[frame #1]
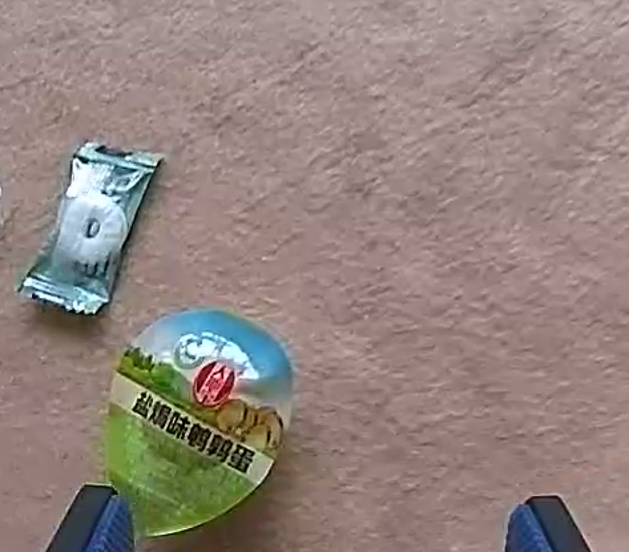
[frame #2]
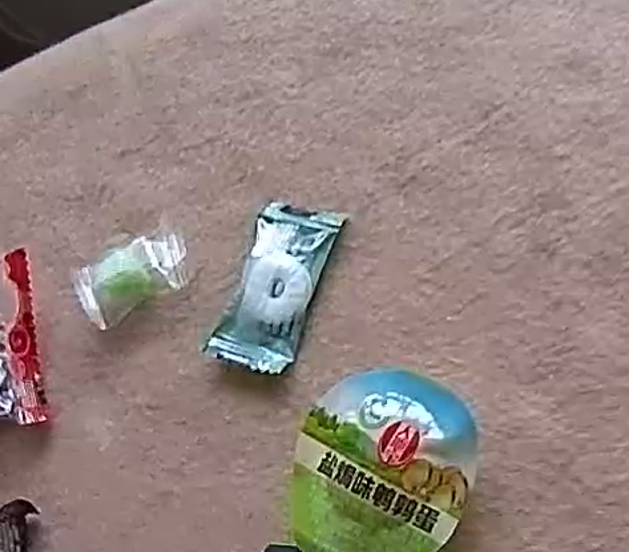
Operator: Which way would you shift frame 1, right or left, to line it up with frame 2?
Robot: Right
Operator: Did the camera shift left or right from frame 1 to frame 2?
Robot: Left
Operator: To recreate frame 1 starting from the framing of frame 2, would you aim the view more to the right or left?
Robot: Right
